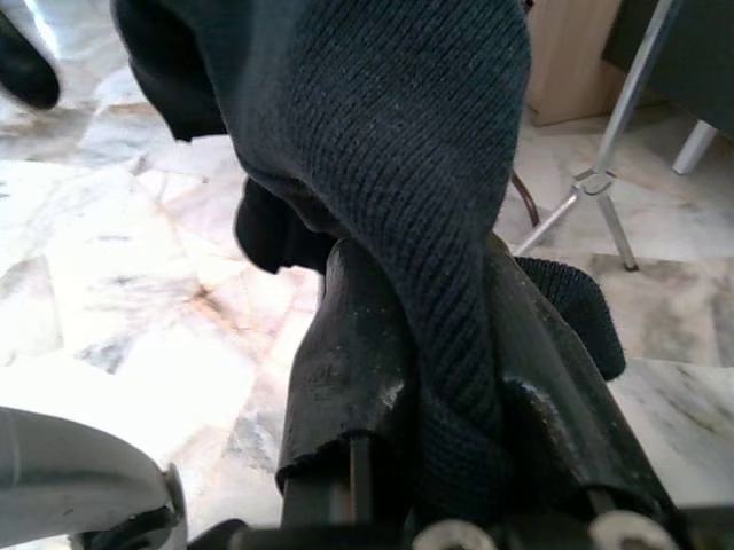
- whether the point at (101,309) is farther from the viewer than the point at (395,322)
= Yes
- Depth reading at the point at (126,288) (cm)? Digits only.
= 107.4
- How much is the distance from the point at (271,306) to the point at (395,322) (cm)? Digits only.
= 99.4
